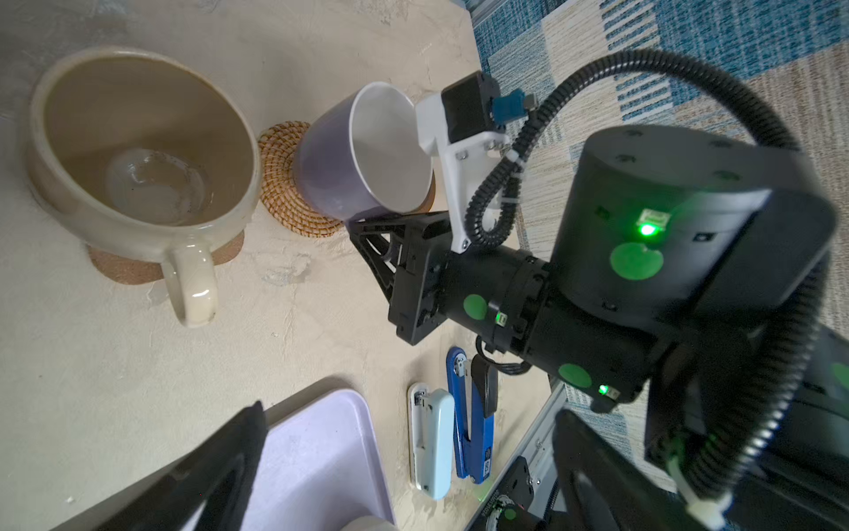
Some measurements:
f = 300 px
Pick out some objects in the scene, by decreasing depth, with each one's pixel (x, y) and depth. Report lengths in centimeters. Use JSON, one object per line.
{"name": "blue stapler", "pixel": [473, 450], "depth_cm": 37.4}
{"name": "woven wicker coaster", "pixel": [277, 144], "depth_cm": 27.5}
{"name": "lavender tray", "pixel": [320, 468], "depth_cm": 26.8}
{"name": "beige ceramic mug", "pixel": [136, 153], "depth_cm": 20.7}
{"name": "brown cork coaster", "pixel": [122, 270], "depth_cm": 19.5}

